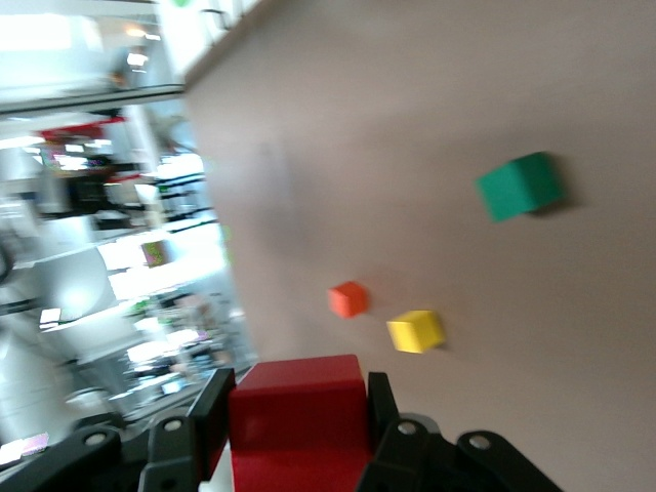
Measured from the camera, the farther of the yellow cube at pixel x=415, y=332 and the red block at pixel x=350, y=299 is the red block.
The green cube at pixel x=525, y=185 appears at a camera distance of 36 cm.
The estimated width of the green cube at pixel x=525, y=185 is 7 cm.
A grasp on the red block at pixel x=350, y=299 requires a jaw opening of about 8 cm.
Side to side, the width of the yellow cube at pixel x=415, y=332 is about 8 cm.
From the yellow cube at pixel x=415, y=332 to the green cube at pixel x=525, y=185 it is 30 cm.
